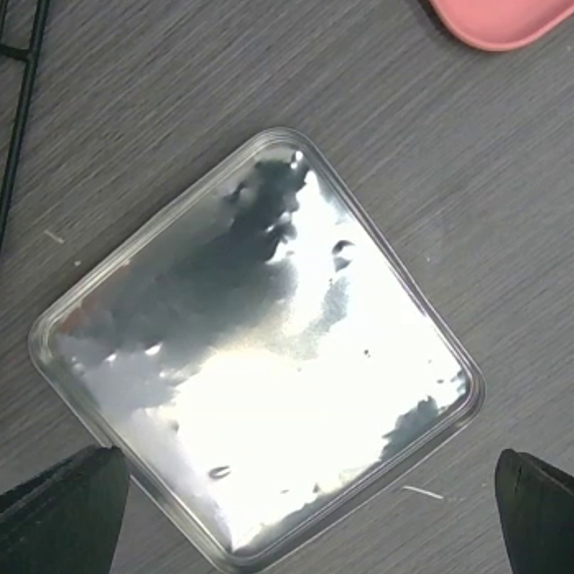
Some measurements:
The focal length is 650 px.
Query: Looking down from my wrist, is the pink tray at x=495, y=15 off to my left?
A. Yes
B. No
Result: B
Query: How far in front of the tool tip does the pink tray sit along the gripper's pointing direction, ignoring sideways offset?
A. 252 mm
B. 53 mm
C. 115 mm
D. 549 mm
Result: A
